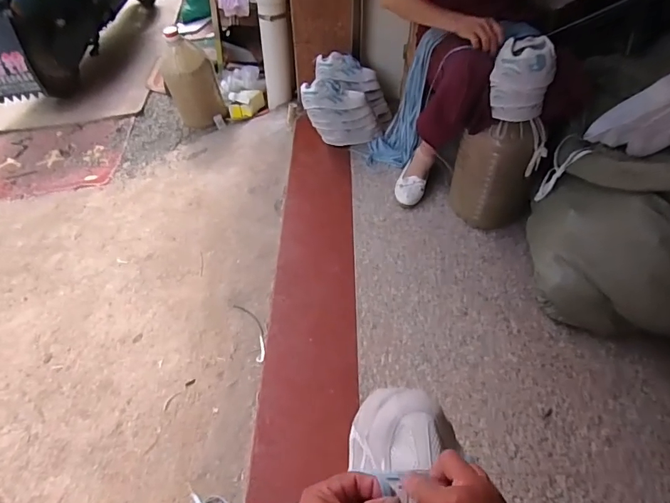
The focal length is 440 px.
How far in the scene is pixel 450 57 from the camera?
110.4 cm

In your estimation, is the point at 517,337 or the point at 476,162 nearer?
the point at 517,337

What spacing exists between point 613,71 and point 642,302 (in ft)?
2.483

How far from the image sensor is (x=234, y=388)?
0.973 meters

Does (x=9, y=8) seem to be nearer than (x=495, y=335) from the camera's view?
No

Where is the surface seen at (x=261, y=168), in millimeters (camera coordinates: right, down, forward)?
(-255, -286, 1508)

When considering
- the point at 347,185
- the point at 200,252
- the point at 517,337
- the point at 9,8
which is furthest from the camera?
the point at 9,8

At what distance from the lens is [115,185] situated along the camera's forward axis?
62.49 inches

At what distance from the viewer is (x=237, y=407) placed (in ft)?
3.085

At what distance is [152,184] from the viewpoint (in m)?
1.556

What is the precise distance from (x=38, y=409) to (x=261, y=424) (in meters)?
0.552

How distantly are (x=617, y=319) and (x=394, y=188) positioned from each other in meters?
0.696

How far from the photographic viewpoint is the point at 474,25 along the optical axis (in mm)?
1060

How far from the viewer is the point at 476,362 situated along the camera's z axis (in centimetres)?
98.7

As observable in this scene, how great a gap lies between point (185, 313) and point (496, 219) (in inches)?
35.28

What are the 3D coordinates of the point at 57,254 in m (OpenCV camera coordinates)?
(-0.858, 0.009, 1.358)

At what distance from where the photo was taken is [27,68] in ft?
5.728

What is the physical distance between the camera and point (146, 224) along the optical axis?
1414mm

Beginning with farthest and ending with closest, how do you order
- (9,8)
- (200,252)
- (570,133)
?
(9,8) → (200,252) → (570,133)

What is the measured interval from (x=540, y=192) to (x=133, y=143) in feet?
4.977

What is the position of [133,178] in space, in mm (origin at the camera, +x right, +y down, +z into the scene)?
(-739, -268, 1609)

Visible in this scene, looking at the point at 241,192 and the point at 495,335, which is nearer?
the point at 495,335

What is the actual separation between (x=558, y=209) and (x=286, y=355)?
73.7cm
